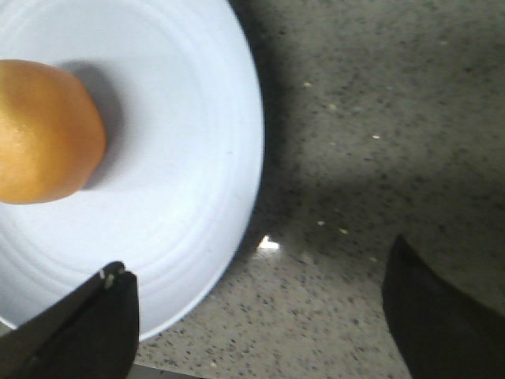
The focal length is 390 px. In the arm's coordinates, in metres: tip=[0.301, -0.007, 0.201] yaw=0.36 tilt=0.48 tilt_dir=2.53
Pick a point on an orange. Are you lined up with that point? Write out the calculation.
Orange: at (51, 125)
Spot straight below the gripper: (306, 246)
Gap right in the image ≈ -0.107 m
Gap up in the image ≈ 0.062 m
Image right, in the arm's axes = (cos(yaw), sin(yaw)) = (cos(0.36), sin(0.36)) = (0.936, 0.352)
Image up, in the arm's axes = (-sin(yaw), cos(yaw)) = (-0.352, 0.936)
Move = gap right · image right + gap up · image up = -0.107 · (0.936, 0.352) + 0.062 · (-0.352, 0.936) = (-0.122, 0.020) m
Goal = tip + move = (0.301, -0.007) + (-0.122, 0.020) = (0.179, 0.013) m
Distance to move = √((-0.122)² + 0.020²) = 0.124 m
Lined up (within 0.02 m)? 0.124 ≥ 0.02, so no
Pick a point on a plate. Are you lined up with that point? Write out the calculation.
Plate: at (166, 67)
Spot straight below the gripper: (306, 246)
Gap right in the image ≈ -0.076 m
Gap up in the image ≈ 0.100 m
Image right, in the arm's axes = (cos(yaw), sin(yaw)) = (cos(0.36), sin(0.36)) = (0.936, 0.352)
Image up, in the arm's axes = (-sin(yaw), cos(yaw)) = (-0.352, 0.936)
Move = gap right · image right + gap up · image up = -0.076 · (0.936, 0.352) + 0.100 · (-0.352, 0.936) = (-0.106, 0.067) m
Goal = tip + move = (0.301, -0.007) + (-0.106, 0.067) = (0.195, 0.060) m
Distance to move = √((-0.106)² + 0.067²) = 0.125 m
Lined up (within 0.02 m)? 0.125 ≥ 0.02, so no
